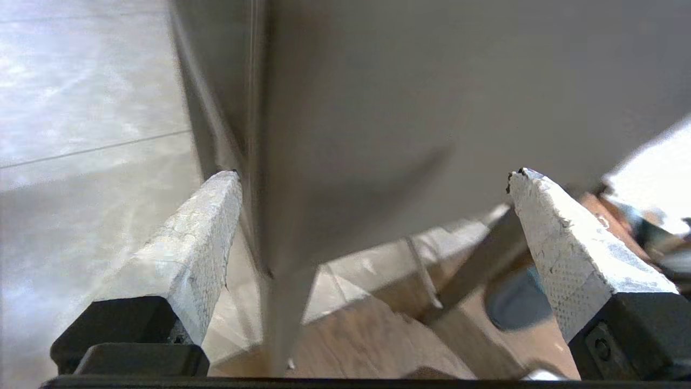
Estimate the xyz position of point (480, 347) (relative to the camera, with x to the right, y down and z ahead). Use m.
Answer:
(0.304, 0.336, 0.786)

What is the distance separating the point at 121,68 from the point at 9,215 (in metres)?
0.553

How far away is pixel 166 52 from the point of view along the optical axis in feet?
3.827

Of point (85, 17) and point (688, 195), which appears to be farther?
point (85, 17)

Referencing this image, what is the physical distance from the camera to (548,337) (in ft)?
2.738

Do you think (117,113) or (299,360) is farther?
(117,113)

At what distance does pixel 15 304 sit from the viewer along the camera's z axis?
0.643 meters

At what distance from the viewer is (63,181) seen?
81.0cm

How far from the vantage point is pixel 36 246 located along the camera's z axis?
71.3cm

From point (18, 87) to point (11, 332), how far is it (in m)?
0.699

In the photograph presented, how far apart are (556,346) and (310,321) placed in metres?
0.590

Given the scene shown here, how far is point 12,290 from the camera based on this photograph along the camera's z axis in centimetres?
65.5

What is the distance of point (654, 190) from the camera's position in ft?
2.559

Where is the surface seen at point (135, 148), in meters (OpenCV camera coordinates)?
(-0.552, -0.130, 0.910)

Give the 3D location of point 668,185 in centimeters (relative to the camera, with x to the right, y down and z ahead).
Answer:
(69.8, -2.8, 75.0)

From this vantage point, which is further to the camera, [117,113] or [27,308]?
[117,113]

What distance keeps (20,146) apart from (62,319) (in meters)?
0.480

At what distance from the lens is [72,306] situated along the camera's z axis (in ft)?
2.172

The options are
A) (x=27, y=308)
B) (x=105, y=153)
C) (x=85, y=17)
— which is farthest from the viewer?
(x=85, y=17)

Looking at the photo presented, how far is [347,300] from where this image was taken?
2.584 ft

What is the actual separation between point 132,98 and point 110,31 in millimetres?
362

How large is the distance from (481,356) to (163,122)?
1013 mm

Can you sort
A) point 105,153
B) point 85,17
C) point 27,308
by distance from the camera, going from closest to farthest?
point 27,308 → point 105,153 → point 85,17
